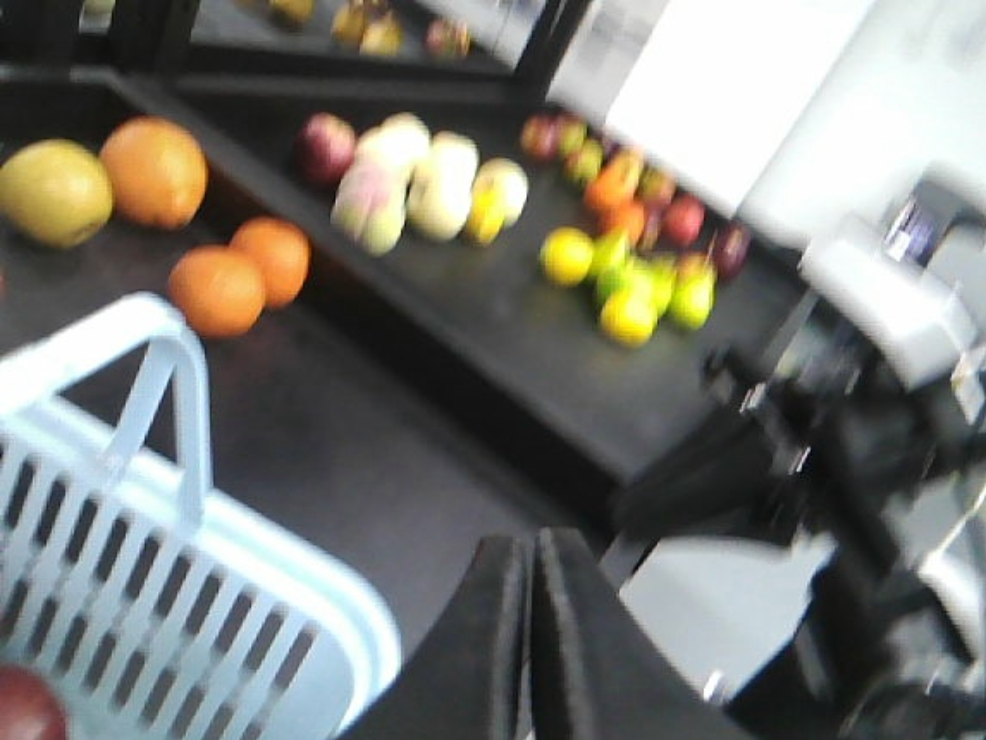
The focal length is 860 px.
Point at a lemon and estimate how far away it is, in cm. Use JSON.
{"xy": [55, 185], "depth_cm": 70.4}
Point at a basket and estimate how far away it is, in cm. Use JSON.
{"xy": [209, 646], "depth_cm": 42.2}
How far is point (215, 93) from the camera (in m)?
1.011
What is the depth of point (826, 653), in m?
0.486
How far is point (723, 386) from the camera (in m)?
0.430
